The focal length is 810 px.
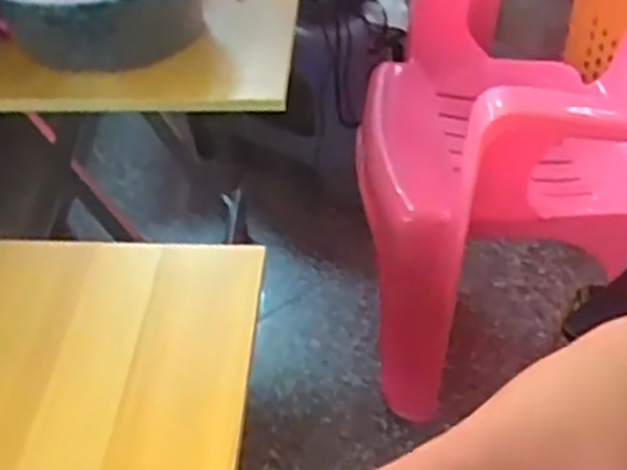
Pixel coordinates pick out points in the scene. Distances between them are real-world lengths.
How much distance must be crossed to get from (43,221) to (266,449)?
508mm

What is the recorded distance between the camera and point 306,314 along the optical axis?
4.065ft

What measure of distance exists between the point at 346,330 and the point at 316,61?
438 millimetres

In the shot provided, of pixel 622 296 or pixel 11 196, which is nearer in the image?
pixel 622 296

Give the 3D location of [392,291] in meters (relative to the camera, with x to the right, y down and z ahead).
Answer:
(0.100, 0.071, 1.025)

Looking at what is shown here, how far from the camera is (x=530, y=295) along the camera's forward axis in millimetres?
1232

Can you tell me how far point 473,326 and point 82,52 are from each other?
2.443ft

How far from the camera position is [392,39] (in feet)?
4.323

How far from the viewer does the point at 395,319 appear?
3.438ft

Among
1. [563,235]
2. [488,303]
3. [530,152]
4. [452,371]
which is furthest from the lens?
[488,303]

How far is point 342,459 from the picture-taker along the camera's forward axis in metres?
1.034

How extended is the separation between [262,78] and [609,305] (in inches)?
15.29

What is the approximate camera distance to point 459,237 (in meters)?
0.953

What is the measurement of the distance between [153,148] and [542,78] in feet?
2.410

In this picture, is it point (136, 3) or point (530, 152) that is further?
point (530, 152)

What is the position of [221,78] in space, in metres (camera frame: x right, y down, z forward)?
(-0.087, -0.148, 0.754)

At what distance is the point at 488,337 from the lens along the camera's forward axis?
1.181 metres

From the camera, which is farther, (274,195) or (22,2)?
(274,195)

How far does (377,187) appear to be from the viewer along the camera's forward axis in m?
1.050

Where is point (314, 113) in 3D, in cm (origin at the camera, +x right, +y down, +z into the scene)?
(0.2, -20.9, 137.4)

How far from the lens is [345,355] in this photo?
46.00 inches

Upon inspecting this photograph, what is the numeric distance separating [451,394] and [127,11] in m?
0.657

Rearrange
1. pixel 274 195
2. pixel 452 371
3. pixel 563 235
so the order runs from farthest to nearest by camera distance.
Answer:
1. pixel 274 195
2. pixel 452 371
3. pixel 563 235
